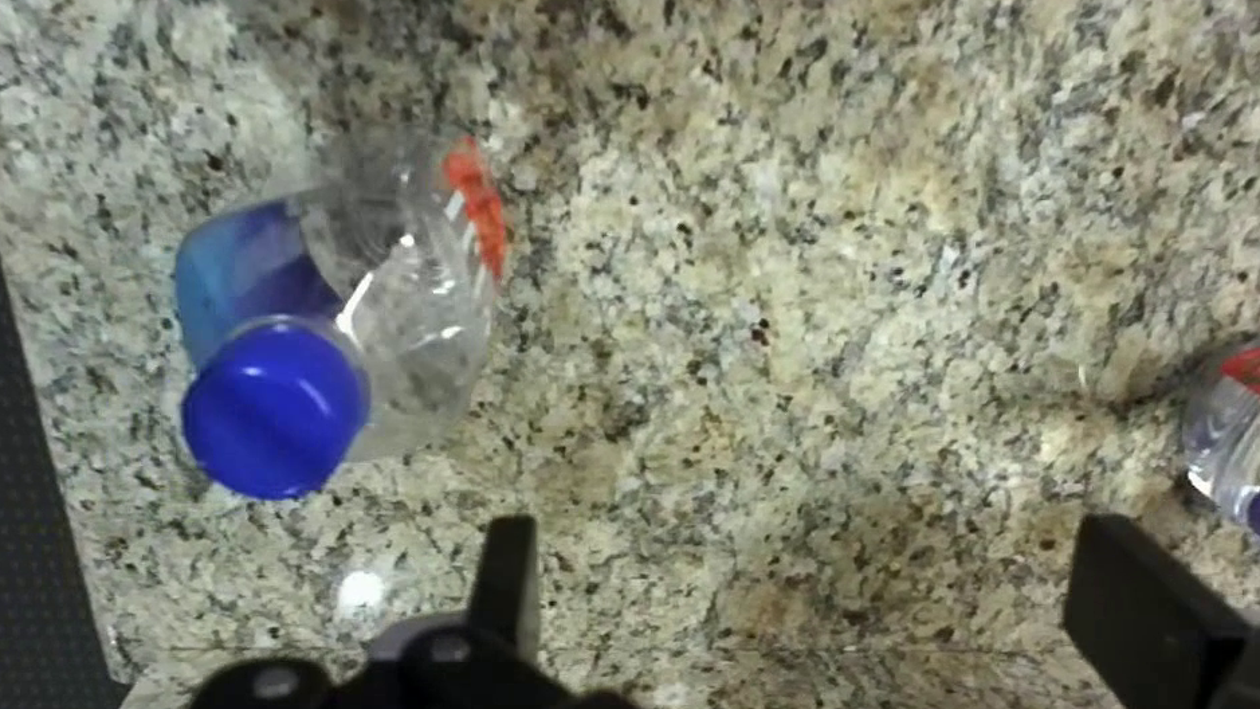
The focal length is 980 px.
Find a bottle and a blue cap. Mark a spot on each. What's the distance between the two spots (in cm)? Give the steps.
Bottle: pixel (337, 278), depth ≈ 20.8 cm
Blue cap: pixel (273, 408), depth ≈ 17.8 cm
Difference in the image plane ≈ 2.9 cm
Depth difference = 20.8 - 17.8 = 3.0 cm
Distance = √(difference in the image plane² + depth difference²) = √(2.9² + 3.0²) = 4.2 cm
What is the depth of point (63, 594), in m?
1.408
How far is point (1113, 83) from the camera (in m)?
0.330
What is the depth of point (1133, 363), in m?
0.375
